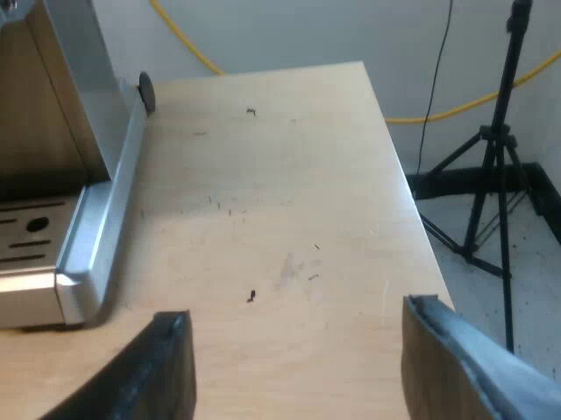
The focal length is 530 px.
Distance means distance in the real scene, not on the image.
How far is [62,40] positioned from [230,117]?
10.29 inches

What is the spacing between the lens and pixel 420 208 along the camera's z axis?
1608mm

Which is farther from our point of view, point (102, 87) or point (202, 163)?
point (202, 163)

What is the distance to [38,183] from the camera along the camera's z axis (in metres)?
0.494

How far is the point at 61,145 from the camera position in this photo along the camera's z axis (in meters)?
0.472

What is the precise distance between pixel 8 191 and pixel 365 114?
1.301ft

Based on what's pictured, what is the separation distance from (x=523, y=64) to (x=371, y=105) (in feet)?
2.815

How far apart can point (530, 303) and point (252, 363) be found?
1.119 m

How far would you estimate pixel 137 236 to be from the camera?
51.8cm

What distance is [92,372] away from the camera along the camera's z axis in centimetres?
41.1

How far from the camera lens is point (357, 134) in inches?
24.47

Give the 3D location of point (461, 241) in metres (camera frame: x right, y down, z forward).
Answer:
(0.484, 0.060, 1.503)

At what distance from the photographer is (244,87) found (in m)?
0.716

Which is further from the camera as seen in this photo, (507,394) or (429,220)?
(429,220)

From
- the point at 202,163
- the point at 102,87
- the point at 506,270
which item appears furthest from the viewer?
the point at 506,270

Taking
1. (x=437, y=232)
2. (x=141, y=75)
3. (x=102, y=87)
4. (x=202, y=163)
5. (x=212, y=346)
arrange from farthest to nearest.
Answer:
(x=437, y=232)
(x=141, y=75)
(x=202, y=163)
(x=102, y=87)
(x=212, y=346)

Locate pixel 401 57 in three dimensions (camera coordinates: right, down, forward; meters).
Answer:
(0.266, -0.385, 1.272)

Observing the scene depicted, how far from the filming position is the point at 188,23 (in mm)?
1155

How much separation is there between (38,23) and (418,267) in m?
0.360

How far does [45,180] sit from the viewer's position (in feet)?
1.618

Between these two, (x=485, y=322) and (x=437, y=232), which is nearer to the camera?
(x=485, y=322)

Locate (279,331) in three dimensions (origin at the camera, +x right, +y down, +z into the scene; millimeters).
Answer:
(-7, 89, 426)

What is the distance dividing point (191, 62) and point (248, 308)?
2.955 feet
